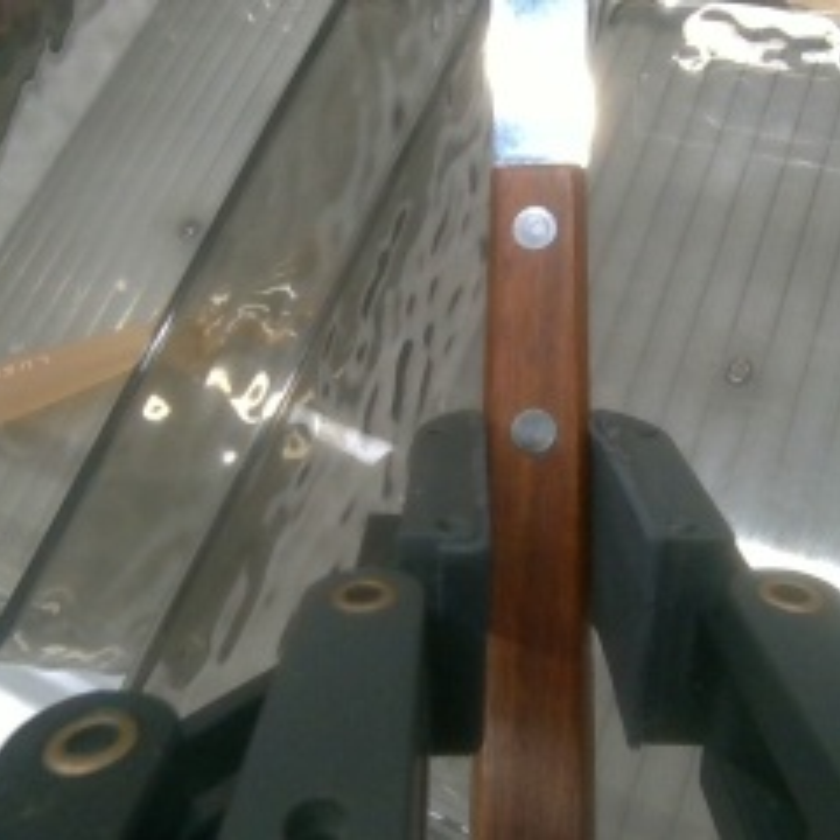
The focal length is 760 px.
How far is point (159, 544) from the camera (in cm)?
16.8
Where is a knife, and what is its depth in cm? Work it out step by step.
Location: (533, 330)
Edge pixels: (488, 420), (586, 420)
Span in the image = 586 - 488 = 98 px
Actual span ≈ 1.2 cm
Depth = focal length × actual span / span in the image = 760 × 1.2 / 98 = 9.3 cm
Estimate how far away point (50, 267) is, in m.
0.27
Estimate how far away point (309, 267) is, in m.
0.19
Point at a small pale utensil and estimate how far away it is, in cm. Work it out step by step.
Location: (43, 379)
Edge pixels: (41, 346), (56, 400)
Span in the image = √((56 - 41)² + (400 - 346)²) = 56 px
Actual span ≈ 1.7 cm
Depth = focal length × actual span / span in the image = 760 × 1.7 / 56 = 23.1 cm
